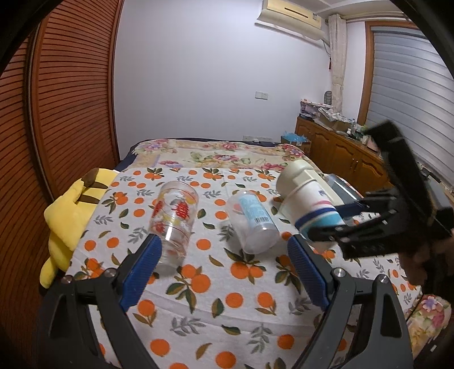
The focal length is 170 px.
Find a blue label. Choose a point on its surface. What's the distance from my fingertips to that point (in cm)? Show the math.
Where the fingertips would meet: pixel (225, 234), depth ≈ 13.1 cm
Blue label: pixel (252, 208), depth ≈ 23.8 cm
Ahead = object depth − fingertip depth = 23.8 − 13.1 = 10.7 cm
Right of the fingertips ≈ 3.7 cm
Down from the fingertips ≈ -0.8 cm
Straight-line distance = √(ahead² + right² + down²) = √(10.7² + 3.7² + (-0.8)²) = 11.3 cm
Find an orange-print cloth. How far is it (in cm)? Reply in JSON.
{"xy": [199, 312], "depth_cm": 15.4}
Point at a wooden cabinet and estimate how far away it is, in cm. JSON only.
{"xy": [340, 153], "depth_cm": 145.5}
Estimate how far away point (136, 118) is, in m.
1.826
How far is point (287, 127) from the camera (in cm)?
225.1
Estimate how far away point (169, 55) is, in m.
1.475
